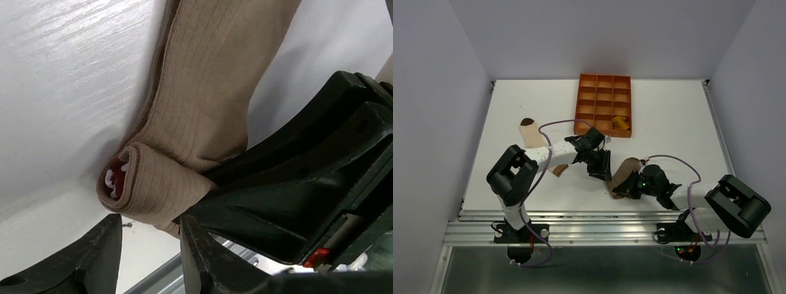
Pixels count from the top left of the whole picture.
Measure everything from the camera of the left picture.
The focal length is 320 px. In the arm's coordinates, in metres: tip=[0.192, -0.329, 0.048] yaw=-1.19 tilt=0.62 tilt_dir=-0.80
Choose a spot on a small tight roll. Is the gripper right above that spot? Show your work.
Small tight roll: pixel (144, 184)
Spot straight below the gripper: (133, 201)
Offset right in the picture ≈ 0.007 m
Offset up in the picture ≈ 0.008 m
Picture right, in the arm's axes = (cos(yaw), sin(yaw)) = (cos(-1.19), sin(-1.19)) = (0.372, -0.928)
Picture up, in the arm's axes = (-sin(yaw), cos(yaw)) = (0.928, 0.372)
Move = offset right · picture right + offset up · picture up = 0.007 · (0.372, -0.928) + 0.008 · (0.928, 0.372) = (0.010, -0.004) m
Goal = tip + move = (0.192, -0.329) + (0.010, -0.004) = (0.202, -0.333) m
Distance to move = √(0.010² + (-0.004)²) = 0.011 m
Lined up (within 0.02 m)? 0.011 < 0.02, so yes
